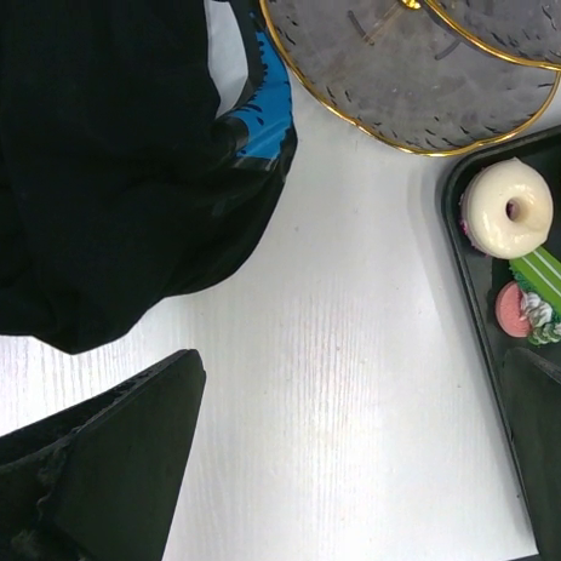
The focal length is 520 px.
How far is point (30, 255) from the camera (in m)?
0.252
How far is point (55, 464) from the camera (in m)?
0.075
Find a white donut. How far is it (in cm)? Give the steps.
Location: (509, 202)
Edges: (492, 165), (522, 255)
Size in pixels = √((522 − 492)² + (255 − 165)²) = 95 px
Real size ≈ 6.7 cm
Depth = focal length × real size ÷ size in pixels = 520 × 6.7 ÷ 95 = 36.7 cm
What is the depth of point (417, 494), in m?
0.395
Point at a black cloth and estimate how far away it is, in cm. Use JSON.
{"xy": [56, 199], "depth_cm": 23.6}
